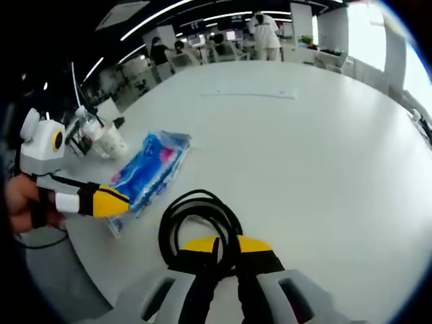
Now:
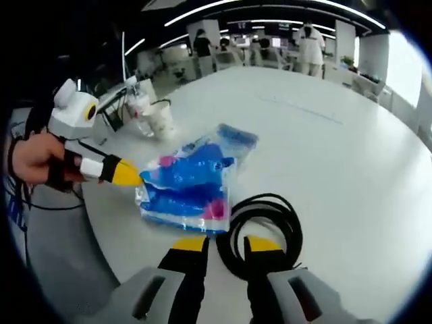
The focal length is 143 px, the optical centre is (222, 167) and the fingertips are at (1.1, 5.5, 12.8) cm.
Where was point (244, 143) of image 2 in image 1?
[178, 145]
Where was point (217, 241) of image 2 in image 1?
[161, 250]
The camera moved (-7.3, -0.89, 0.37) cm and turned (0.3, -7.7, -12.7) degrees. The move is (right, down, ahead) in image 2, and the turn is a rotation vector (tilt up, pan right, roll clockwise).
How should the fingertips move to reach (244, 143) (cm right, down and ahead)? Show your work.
In image 1: (178, 145)
Lens distortion: small
Without the rotation = (178, 145) rotated by (-0.3, 7.7, 12.7) degrees = (204, 140)
Shift in x = 204 - 244 = -40 px
Pixels from centre = 204 - 222 = -18 px
Depth = (focal length * move right - pixels from centre * move ahead) / shift = (143 * (-7.3) - (-18) * 0.37) / (-40) = (-1043.9 - (-6.66)) / (-40) = -1037.24 / (-40) = 25.9 cm
Right of the camera ~ 4.0 cm
Down from the camera ~ -4.5 cm
Offset = (right, down, depth) - fingertips = (4.0, -4.5, 25.9) - (1.1, 5.5, 12.8) = (2.9, -10.0, 13.1) cm
If I closed now, would that point be between the fingertips? no
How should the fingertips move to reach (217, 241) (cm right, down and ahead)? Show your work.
In image 1: (161, 250)
Lens distortion: too large to triangulate
Estimated depth ~ 15.8 cm
Right of the camera ~ -0.7 cm
Down from the camera ~ 9.1 cm
Offset = (right, down, depth) - fingertips = (-0.7, 9.1, 15.8) - (1.1, 5.5, 12.8) = (-1.8, 3.6, 3.0) cm
If I closed now, would that point be between the fingertips? no
